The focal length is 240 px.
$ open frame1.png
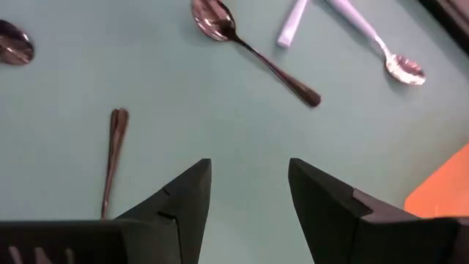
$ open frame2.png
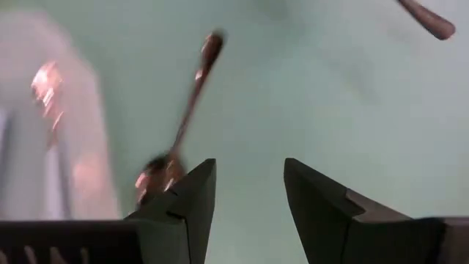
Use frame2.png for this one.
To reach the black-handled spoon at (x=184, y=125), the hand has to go left.
